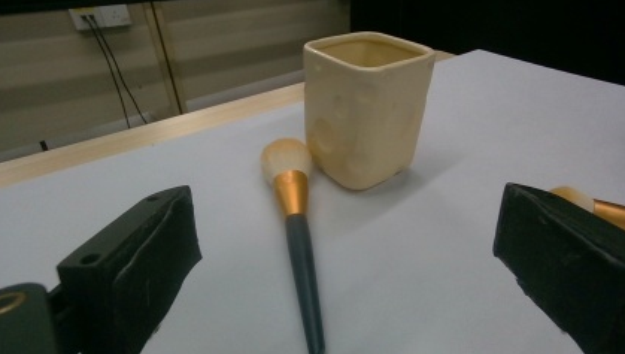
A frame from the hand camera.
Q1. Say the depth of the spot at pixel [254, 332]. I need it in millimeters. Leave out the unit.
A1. 182

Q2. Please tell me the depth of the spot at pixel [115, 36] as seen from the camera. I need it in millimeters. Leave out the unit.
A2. 1145

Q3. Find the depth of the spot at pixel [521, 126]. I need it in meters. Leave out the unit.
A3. 0.373

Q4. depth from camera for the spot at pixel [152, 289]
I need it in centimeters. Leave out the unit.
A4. 7.1

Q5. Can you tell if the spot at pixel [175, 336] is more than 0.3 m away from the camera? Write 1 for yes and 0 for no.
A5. 0

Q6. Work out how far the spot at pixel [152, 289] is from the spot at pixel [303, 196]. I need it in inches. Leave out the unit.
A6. 7.0

